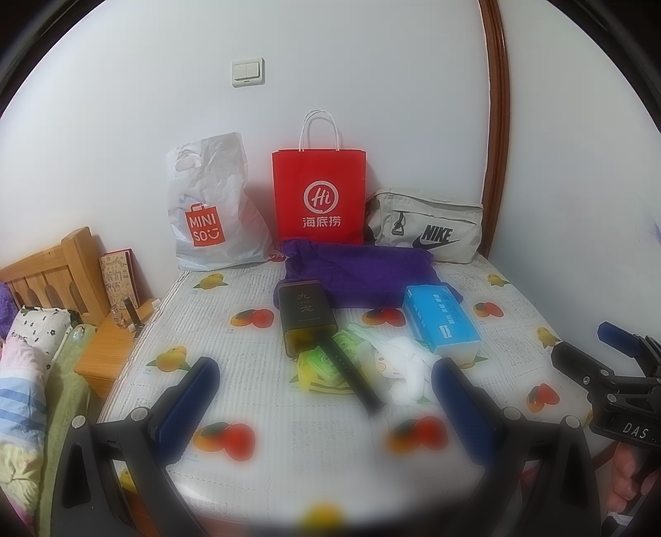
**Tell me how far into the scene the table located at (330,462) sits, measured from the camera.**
24.4 cm, roughly.

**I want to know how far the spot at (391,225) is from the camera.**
Around 64.2 cm.

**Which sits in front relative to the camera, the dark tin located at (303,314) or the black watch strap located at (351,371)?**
The black watch strap is closest.

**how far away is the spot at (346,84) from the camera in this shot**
It's 53.8 cm away.

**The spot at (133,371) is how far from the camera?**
Estimated at 32.0 cm.

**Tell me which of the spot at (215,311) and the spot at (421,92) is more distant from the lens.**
That would be the spot at (421,92).

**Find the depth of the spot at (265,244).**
62.9 cm, roughly.

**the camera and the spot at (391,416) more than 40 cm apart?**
No.

